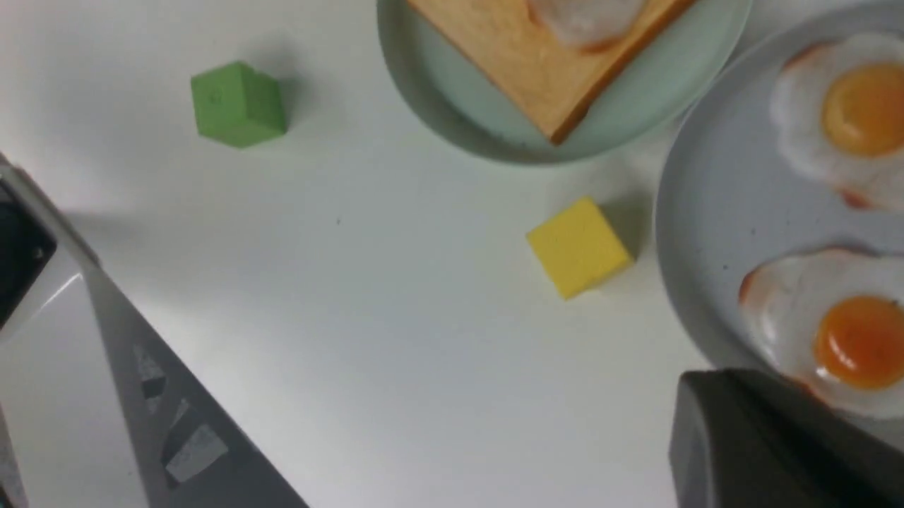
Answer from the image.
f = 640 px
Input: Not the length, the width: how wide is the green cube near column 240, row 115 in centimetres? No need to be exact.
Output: ~5 centimeters
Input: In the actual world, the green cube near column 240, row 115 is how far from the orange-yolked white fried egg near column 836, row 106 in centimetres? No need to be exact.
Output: ~29 centimeters
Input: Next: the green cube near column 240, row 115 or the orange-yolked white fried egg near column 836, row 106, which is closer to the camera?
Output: the orange-yolked white fried egg
